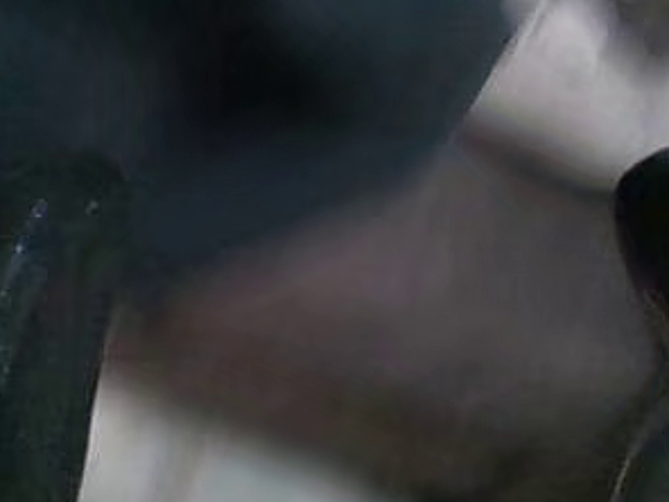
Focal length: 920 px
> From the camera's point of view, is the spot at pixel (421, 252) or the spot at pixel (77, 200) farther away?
The spot at pixel (421, 252)
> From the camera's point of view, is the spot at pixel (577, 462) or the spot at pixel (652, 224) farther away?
The spot at pixel (577, 462)
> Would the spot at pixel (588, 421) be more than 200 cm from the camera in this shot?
No
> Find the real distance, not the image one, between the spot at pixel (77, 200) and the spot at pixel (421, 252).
73.0 cm
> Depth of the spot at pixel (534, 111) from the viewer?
83.0 cm
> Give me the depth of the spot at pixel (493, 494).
95.1 cm
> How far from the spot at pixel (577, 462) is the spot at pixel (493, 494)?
8.8 cm
